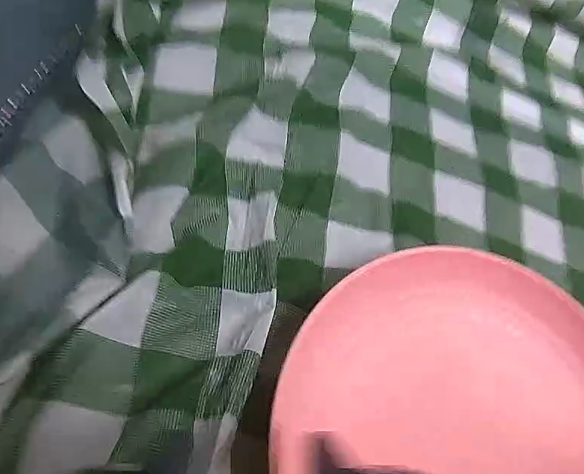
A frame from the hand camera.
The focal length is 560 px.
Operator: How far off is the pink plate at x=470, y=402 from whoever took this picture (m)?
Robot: 0.230 m
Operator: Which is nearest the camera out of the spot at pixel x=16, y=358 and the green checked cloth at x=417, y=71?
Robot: the spot at pixel x=16, y=358
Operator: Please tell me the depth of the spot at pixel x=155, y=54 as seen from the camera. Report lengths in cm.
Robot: 30.5 cm
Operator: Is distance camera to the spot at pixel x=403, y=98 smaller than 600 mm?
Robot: yes
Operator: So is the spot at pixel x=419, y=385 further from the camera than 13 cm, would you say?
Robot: yes
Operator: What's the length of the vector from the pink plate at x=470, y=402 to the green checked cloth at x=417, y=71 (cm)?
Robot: 23.3 cm
